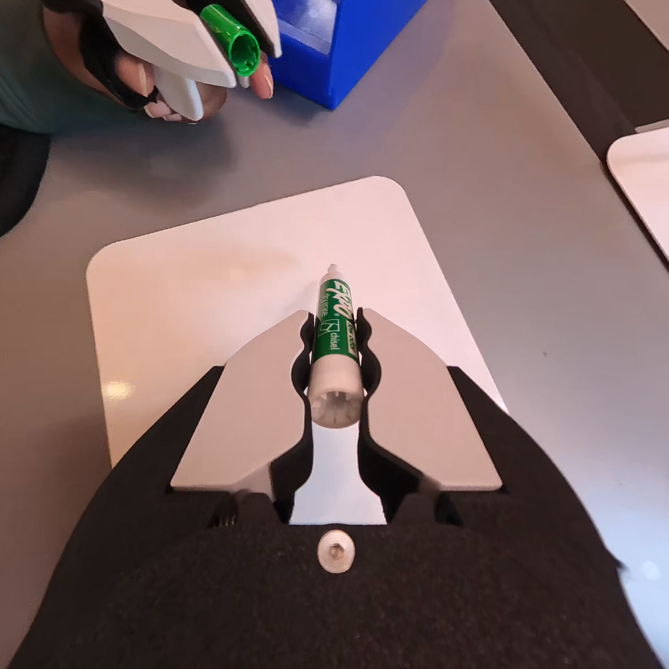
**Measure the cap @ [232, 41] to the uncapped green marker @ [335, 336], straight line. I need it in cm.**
13.0

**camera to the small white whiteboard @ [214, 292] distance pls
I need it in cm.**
21.0

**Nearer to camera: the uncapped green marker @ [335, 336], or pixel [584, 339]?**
uncapped green marker @ [335, 336]

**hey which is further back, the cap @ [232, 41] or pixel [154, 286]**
pixel [154, 286]

